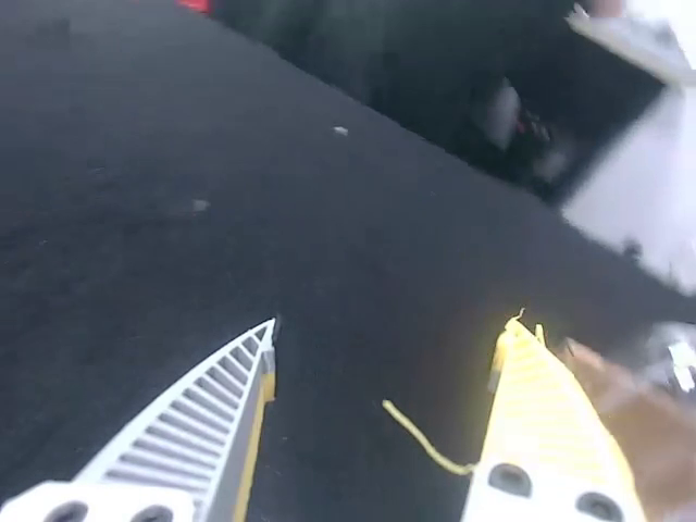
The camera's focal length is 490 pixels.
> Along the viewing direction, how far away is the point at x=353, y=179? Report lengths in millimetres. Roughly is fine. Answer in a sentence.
The point at x=353, y=179 has a depth from the camera of 340 mm.
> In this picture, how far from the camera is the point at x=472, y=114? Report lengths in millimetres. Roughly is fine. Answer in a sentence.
The image puts the point at x=472, y=114 at a depth of 699 mm.
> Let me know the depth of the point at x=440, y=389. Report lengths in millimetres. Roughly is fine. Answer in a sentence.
In this image, the depth of the point at x=440, y=389 is roughly 243 mm.
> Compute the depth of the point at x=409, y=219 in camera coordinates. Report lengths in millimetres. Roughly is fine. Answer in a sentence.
Along the camera's viewing axis, the point at x=409, y=219 is 331 mm out.
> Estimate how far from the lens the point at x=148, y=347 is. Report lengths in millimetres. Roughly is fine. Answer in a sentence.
The depth of the point at x=148, y=347 is 203 mm.
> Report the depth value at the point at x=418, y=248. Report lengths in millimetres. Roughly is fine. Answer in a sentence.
In this image, the depth of the point at x=418, y=248 is roughly 313 mm.
